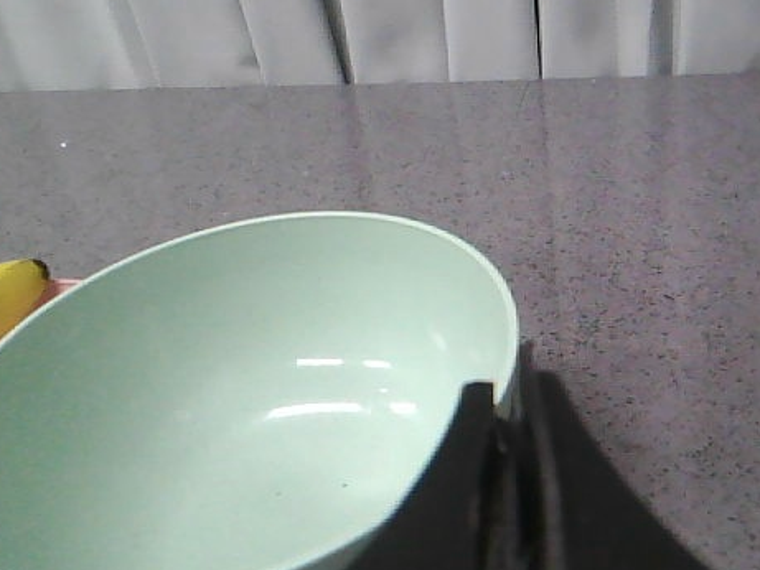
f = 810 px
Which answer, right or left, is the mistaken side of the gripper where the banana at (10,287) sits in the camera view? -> Right
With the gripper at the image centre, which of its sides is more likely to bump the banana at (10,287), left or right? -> Left
